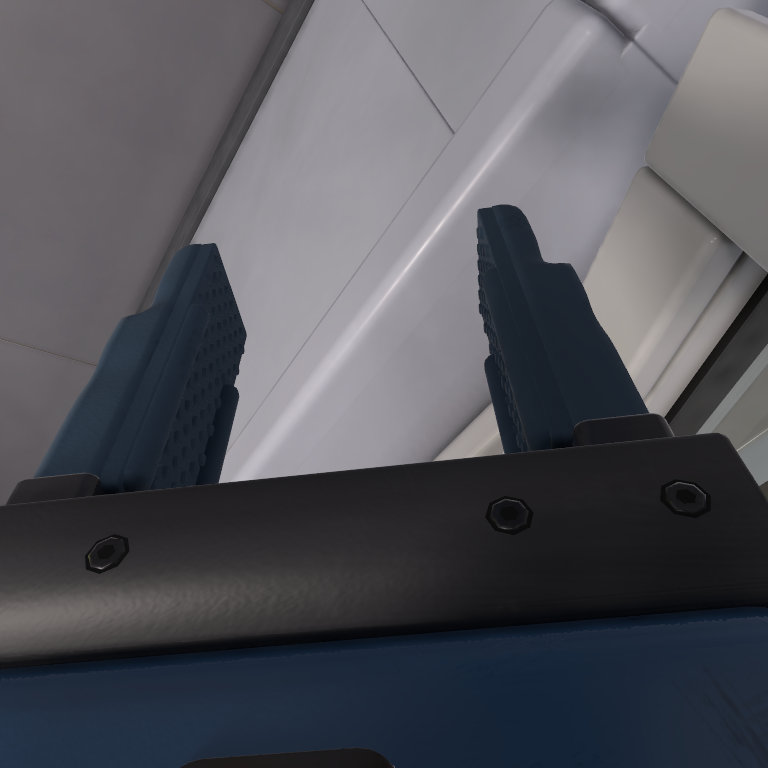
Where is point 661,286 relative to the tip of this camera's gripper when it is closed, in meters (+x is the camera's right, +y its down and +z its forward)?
(0.125, -0.014, 0.103)

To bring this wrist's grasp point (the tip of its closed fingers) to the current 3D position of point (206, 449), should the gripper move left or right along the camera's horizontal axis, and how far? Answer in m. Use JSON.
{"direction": "left", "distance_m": 0.029}

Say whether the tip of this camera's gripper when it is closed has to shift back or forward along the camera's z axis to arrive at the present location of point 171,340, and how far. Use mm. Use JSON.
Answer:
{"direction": "back", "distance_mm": 37}

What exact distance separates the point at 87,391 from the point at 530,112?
0.286 metres

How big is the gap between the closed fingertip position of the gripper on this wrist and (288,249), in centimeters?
49.5

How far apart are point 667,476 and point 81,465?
0.079 metres

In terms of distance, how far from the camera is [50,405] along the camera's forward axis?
134.8 cm

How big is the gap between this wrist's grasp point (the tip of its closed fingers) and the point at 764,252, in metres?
0.150

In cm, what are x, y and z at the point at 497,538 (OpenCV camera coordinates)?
(1.1, 1.5, 6.0)

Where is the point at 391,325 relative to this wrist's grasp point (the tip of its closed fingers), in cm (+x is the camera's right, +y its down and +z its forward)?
(1.3, -1.2, 24.7)

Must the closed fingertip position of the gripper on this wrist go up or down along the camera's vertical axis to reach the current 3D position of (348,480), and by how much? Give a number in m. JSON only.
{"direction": "down", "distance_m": 0.038}

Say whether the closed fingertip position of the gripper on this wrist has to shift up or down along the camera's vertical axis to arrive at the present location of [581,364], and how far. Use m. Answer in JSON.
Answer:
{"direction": "down", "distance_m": 0.024}

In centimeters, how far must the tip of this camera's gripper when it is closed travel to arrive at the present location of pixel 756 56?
17.1

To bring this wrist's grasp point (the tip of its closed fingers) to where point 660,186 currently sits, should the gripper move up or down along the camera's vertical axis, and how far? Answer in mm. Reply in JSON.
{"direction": "up", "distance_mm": 57}

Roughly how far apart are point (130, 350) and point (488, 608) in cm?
8.4

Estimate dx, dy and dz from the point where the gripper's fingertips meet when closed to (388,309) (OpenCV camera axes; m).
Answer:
(0.010, -0.021, 0.237)

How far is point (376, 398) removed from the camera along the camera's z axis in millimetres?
446

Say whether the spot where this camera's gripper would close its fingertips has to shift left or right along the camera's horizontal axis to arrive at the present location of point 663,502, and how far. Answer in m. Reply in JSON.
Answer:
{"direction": "right", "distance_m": 0.036}

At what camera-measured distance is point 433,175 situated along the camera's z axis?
14.45 inches

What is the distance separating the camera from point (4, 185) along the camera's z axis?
3.273 ft
